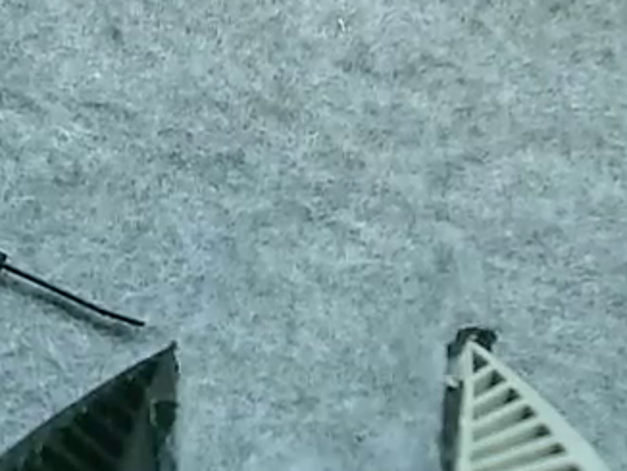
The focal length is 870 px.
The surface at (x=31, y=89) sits 188 mm from the camera.
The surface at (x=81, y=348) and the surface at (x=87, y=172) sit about 38 mm from each other.
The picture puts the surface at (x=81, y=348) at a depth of 174 mm.
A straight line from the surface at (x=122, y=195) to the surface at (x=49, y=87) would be 30 mm long.
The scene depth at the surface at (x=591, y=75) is 202 mm.
